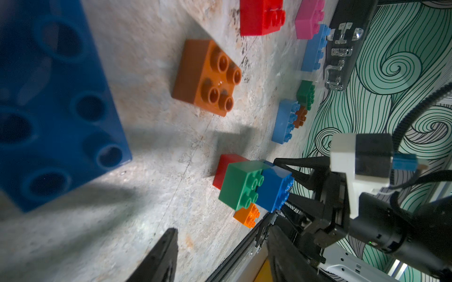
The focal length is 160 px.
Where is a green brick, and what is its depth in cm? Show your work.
Position in the image: (244, 177)
Opposite edges: (225, 176), (255, 189)
Apparent span = √((255 − 225)² + (189 − 176)²) = 33 px
Actual span ≈ 2.8 cm
Depth = focal length × actual span ÷ apparent span = 160 × 2.8 ÷ 33 = 13.6 cm
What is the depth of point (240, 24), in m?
0.121
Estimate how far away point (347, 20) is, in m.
0.336
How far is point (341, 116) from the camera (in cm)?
66.7
